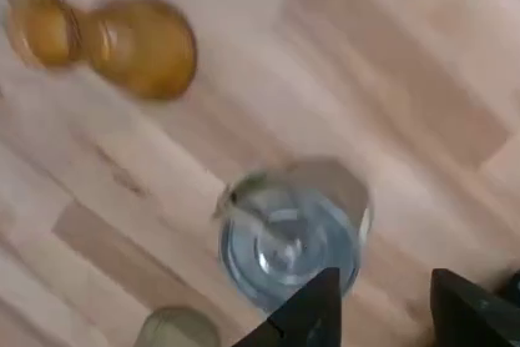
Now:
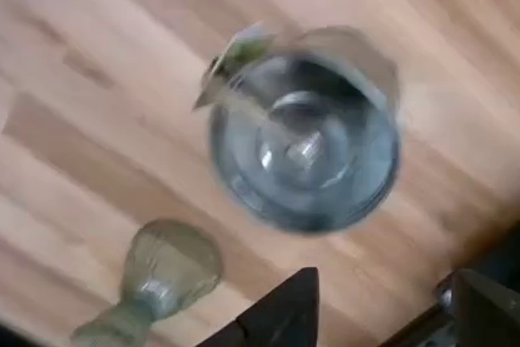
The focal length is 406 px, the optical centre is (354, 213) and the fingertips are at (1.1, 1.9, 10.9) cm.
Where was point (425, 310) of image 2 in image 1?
out of view
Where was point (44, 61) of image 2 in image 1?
[98, 178]
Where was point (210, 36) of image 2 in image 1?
[226, 163]
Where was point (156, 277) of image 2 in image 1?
out of view
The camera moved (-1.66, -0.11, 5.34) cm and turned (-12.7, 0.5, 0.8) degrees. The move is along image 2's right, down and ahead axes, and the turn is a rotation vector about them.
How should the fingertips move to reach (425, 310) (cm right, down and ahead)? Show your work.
Match in image 1: out of view, so can't triangulate
Depth by eye ≈ 29.3 cm
Right of the camera = (x - centre x) * depth / focal length = (425 - 354) * 29.3 / 406 = 5.1 cm
Down from the camera = (y - centre y) * depth / focal length = (310 - 213) * 29.3 / 406 = 7.0 cm
From the fingertips = (right, down, depth) - fingertips = (5.1, 7.0, 29.3) - (1.1, 1.9, 10.9) = (4.0, 5.1, 18.4) cm
Between the fingers? no
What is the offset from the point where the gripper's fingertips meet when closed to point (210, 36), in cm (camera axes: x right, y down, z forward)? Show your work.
Match in image 1: (226, 163)
Lens distortion: small
With the camera's turn undone = (226, 163) rotated by (12.7, -0.5, -0.8) degrees = (214, 69)
Disparity in y = 69 - 36 = 33 px
Pixels from centre = 69 - 213 = -144 px
Depth = (focal length * move down - pixels from centre * move ahead) / disparity = (406 * (-0.11) - (-144) * 5.34) / 33 = (-44.66 - (-768.96)) / 33 = 724.3 / 33 = 21.9 cm
Right of the camera = (x - centre x) * depth / focal length = (210 - 354) * 21.9 / 406 = -7.8 cm
Down from the camera = (y - centre y) * depth / focal length = (36 - 213) * 21.9 / 406 = -9.5 cm
From the fingertips = (right, down, depth) - fingertips = (-7.8, -9.5, 21.9) - (1.1, 1.9, 10.9) = (-8.9, -11.4, 11.0) cm
Between the fingers? no
